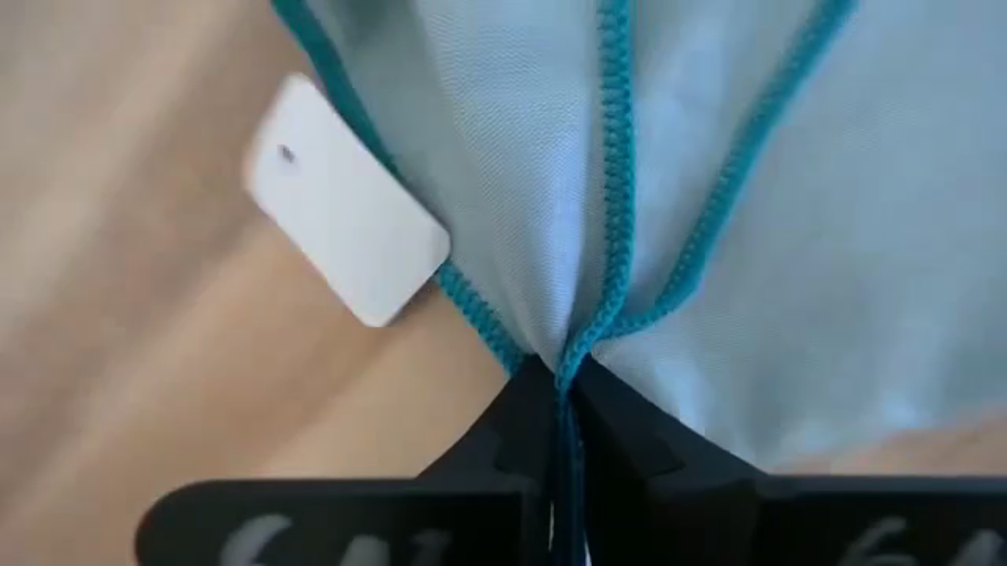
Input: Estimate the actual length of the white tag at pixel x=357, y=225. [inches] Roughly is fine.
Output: 2 in
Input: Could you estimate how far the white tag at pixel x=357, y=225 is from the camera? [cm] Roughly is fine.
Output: 12 cm
